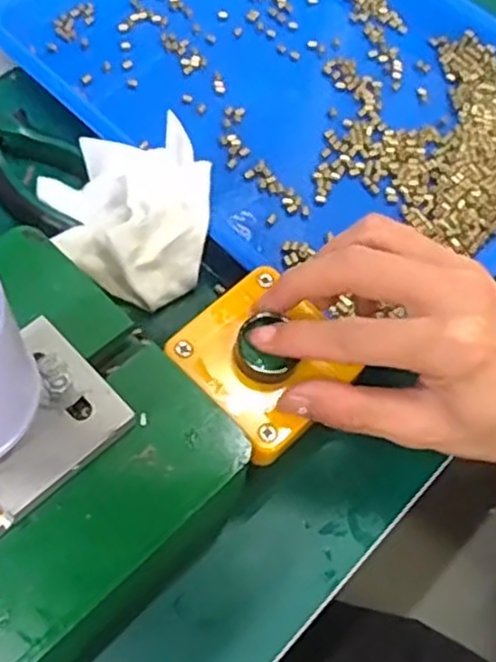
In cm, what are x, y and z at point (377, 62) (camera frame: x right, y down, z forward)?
(8.4, -17.4, 48.0)

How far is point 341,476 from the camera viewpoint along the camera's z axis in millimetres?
350

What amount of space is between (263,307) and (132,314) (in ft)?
0.30

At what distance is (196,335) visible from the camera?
0.32 m

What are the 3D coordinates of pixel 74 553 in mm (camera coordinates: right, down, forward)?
(-65, 83, 269)

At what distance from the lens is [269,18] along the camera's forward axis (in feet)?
1.61

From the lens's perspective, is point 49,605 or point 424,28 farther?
point 424,28

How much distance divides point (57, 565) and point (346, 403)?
0.13 metres

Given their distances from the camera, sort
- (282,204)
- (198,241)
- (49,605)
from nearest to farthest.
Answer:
1. (49,605)
2. (198,241)
3. (282,204)

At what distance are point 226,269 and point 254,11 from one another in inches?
8.16

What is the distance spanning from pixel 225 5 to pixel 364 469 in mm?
325

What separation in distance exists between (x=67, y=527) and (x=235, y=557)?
0.296 ft

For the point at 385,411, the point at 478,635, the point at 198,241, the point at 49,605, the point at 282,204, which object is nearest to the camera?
the point at 49,605

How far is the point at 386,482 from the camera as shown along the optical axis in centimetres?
35.0

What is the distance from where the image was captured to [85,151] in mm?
403

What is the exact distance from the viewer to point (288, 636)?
317 millimetres

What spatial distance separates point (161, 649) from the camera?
30.6 centimetres

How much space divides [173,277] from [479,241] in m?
0.17

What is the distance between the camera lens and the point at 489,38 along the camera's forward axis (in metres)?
0.47

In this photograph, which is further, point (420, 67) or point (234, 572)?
point (420, 67)

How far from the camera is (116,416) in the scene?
0.28 metres

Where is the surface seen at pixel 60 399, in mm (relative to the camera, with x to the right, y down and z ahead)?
(-74, 27, 284)

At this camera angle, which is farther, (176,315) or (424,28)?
(424,28)
